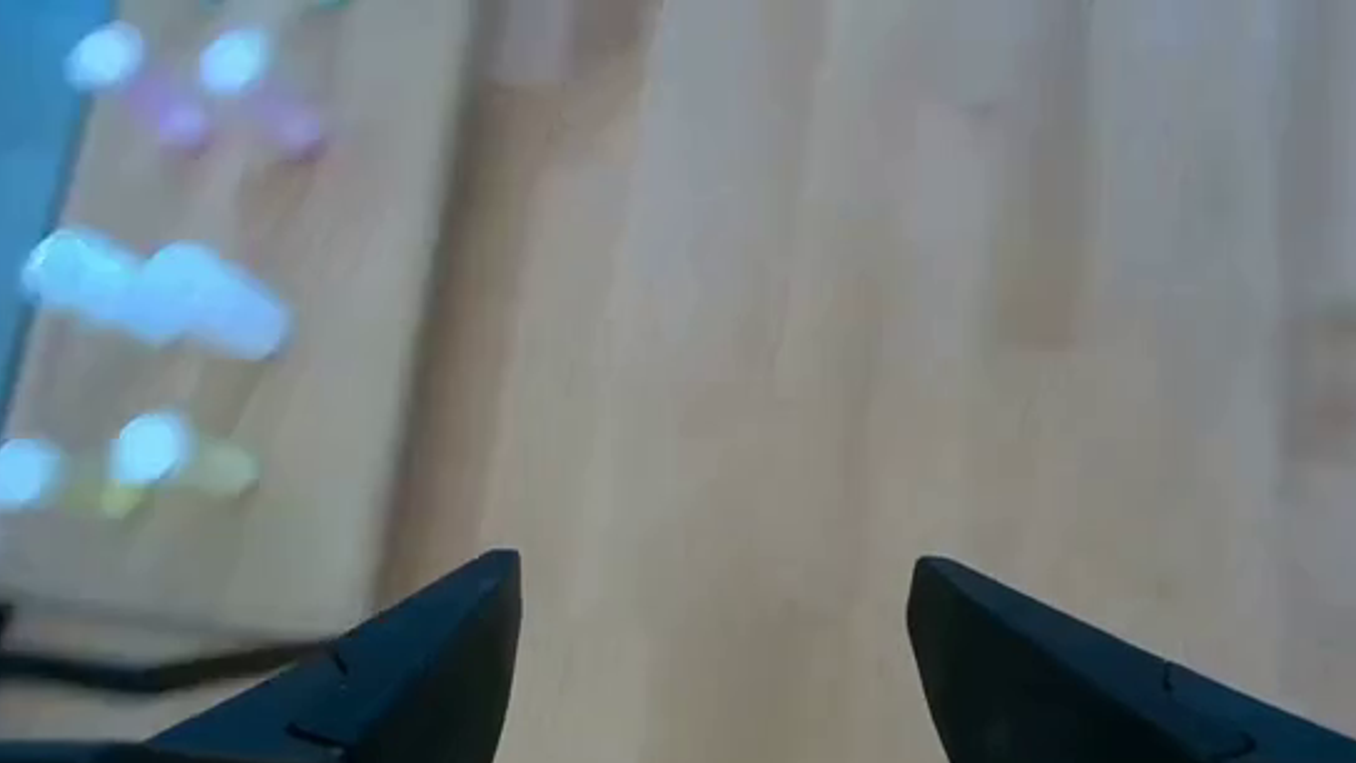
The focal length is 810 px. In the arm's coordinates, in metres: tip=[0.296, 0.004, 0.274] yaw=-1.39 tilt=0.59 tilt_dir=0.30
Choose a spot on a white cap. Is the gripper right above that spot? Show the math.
White cap: at (235, 58)
Spot straight below the gripper: (717, 637)
Error right in the picture ≈ -0.198 m
Error up in the picture ≈ 0.235 m
Picture right, in the arm's axes = (cos(yaw), sin(yaw)) = (cos(-1.39), sin(-1.39)) = (0.180, -0.984)
Picture up, in the arm's axes = (-sin(yaw), cos(yaw)) = (0.984, 0.180)
Move = error right × picture right + error up × picture up = -0.198 × (0.180, -0.984) + 0.235 × (0.984, 0.180) = (0.196, 0.237) m
Target = tip + move = (0.296, 0.004) + (0.196, 0.237) = (0.492, 0.241) m
Distance to move = √(0.196² + 0.237²) = 0.308 m
Lined up (within 0.02 m)? 0.308 ≥ 0.02, so no
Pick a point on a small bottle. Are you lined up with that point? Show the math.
Small bottle: at (108, 53)
Spot straight below the gripper: (717, 637)
Error right in the picture ≈ -0.258 m
Error up in the picture ≈ 0.244 m
Picture right, in the arm's axes = (cos(yaw), sin(yaw)) = (cos(-1.39), sin(-1.39)) = (0.180, -0.984)
Picture up, in the arm's axes = (-sin(yaw), cos(yaw)) = (0.984, 0.180)
Move = error right × picture right + error up × picture up = -0.258 × (0.180, -0.984) + 0.244 × (0.984, 0.180) = (0.194, 0.298) m
Target = tip + move = (0.296, 0.004) + (0.194, 0.298) = (0.490, 0.302) m
Distance to move = √(0.194² + 0.298²) = 0.356 m
Lined up (within 0.02 m)? 0.356 ≥ 0.02, so no
